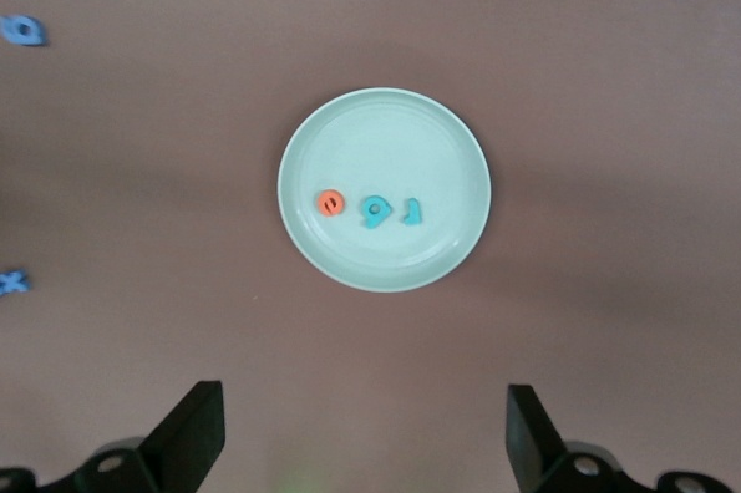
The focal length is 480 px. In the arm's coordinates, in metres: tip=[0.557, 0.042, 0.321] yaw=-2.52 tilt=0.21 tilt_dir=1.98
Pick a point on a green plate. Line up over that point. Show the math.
Green plate: pixel (386, 138)
Going straight down, the gripper lands at: (401, 176)
Offset right in the picture ≈ -0.013 m
Offset up in the picture ≈ 0.037 m
Picture right, in the arm's axes = (cos(yaw), sin(yaw)) = (cos(-2.52), sin(-2.52)) = (-0.813, -0.582)
Picture up, in the arm's axes = (-sin(yaw), cos(yaw)) = (0.582, -0.813)
Move = offset right * picture right + offset up * picture up = -0.013 * (-0.813, -0.582) + 0.037 * (0.582, -0.813) = (0.032, -0.023) m
Goal = tip + move = (0.557, 0.042) + (0.032, -0.023) = (0.589, 0.019) m
Distance to move = sqrt(0.032^2 + (-0.023)^2) = 0.039 m
Lined up before the move (within 0.02 m)? 0.039 >= 0.02, so no
